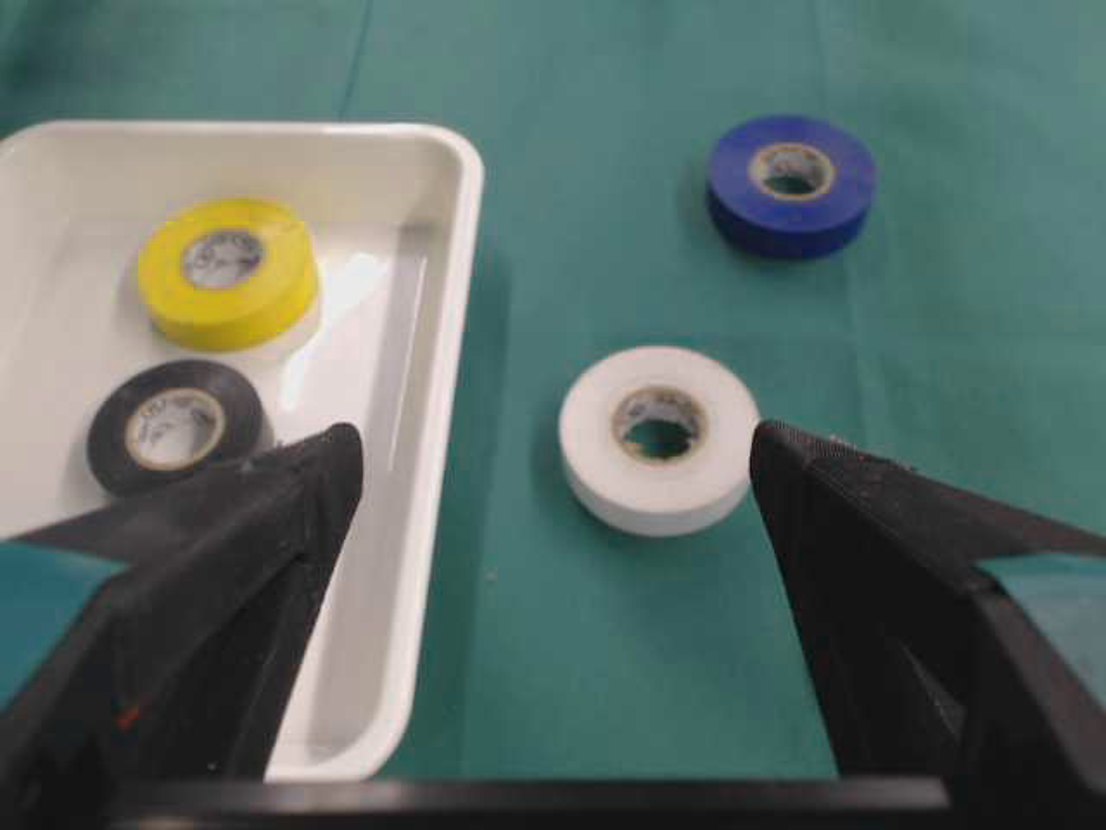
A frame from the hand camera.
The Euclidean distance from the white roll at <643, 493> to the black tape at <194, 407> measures 7 in.
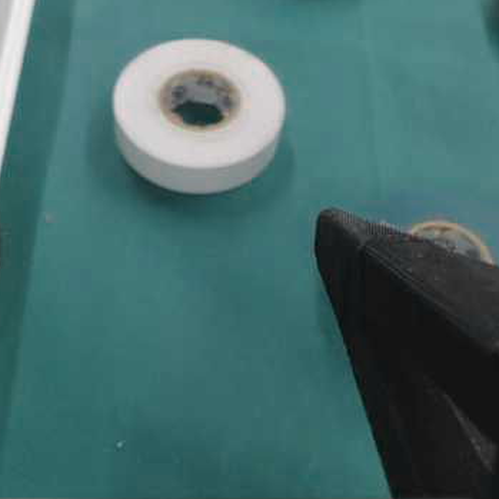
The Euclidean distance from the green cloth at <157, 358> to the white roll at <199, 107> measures 5 in.
